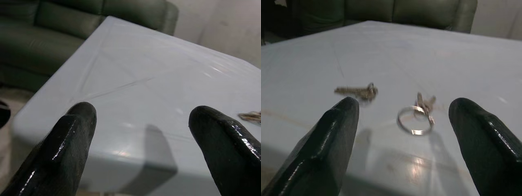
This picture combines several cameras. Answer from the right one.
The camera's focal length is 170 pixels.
How far are the point at (271, 85) and the point at (395, 59) from each other in cm?
22.5
distance from camera to the point at (271, 85) in cm?
21.8
In this image, which is closer: the point at (395, 59) or the point at (396, 171)?
point at (396, 171)
So which is further, the point at (386, 47) or the point at (490, 136)?
point at (386, 47)
How far is the point at (490, 136) away from the point at (444, 179) in cm?
8.3
Can you tell how far the point at (444, 179) is from the camera in cm?
13.1
